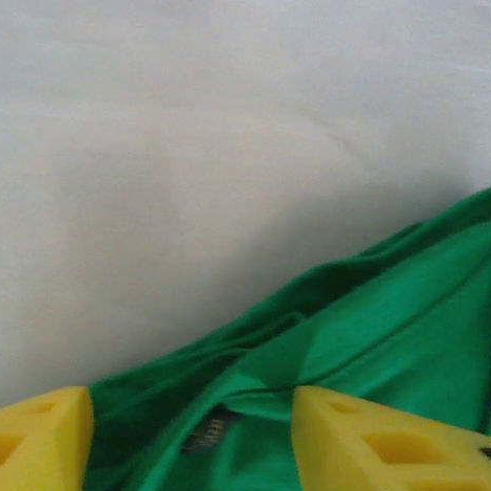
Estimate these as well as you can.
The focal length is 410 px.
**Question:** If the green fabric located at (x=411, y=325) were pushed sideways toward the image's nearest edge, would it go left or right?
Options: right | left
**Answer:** right

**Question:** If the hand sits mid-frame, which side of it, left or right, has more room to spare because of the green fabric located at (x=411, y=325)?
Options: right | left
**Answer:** left

